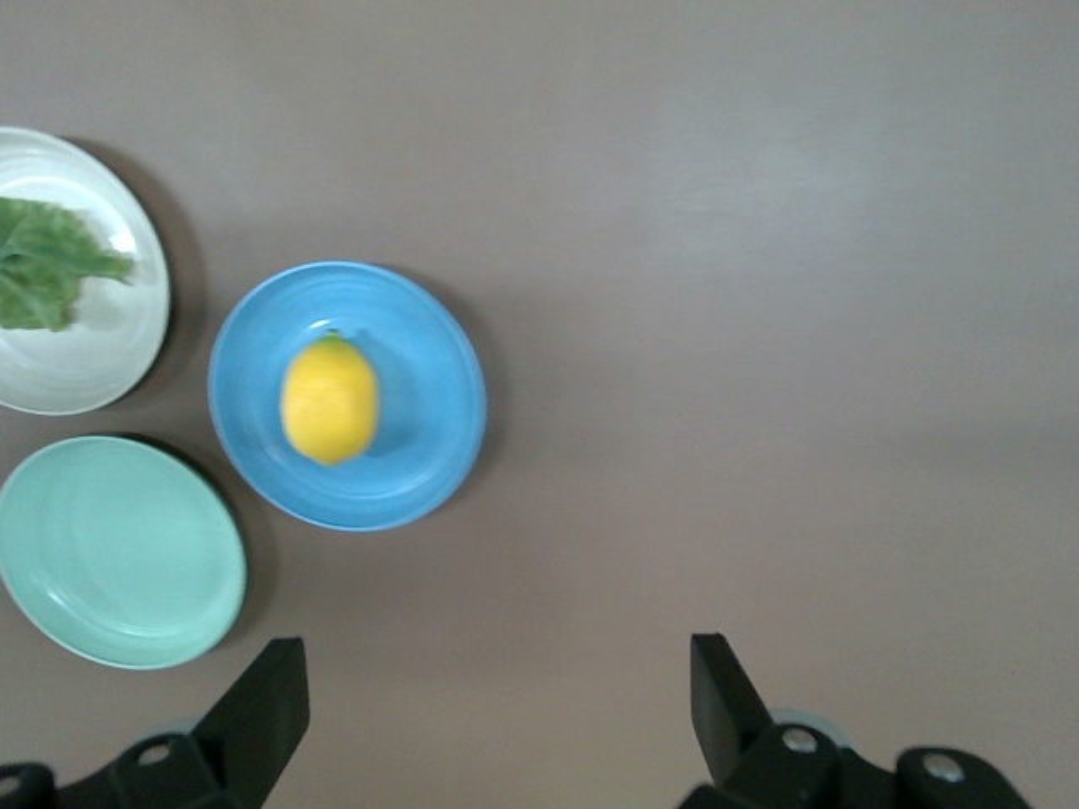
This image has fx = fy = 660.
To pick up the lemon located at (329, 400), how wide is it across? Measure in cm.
6.9 centimeters
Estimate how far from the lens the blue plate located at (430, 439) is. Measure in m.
0.486 meters
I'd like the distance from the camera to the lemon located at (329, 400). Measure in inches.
17.0 inches
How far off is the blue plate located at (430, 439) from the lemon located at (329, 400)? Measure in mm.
85 millimeters
